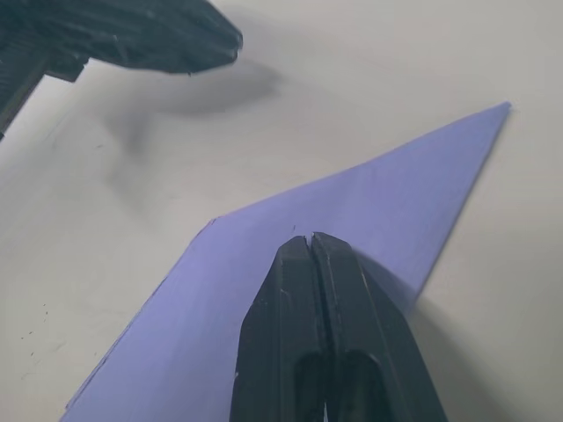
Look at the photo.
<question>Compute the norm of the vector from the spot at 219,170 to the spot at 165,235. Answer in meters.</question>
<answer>It's about 0.035m.</answer>
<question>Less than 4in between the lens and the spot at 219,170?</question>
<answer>no</answer>
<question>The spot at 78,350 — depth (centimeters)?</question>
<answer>The spot at 78,350 sits about 12.7cm away.</answer>
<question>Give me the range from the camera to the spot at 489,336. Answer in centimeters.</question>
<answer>I'd estimate 8.0cm.</answer>
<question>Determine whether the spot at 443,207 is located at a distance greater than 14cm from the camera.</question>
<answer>no</answer>
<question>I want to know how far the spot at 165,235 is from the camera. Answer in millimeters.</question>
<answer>It's 137mm away.</answer>
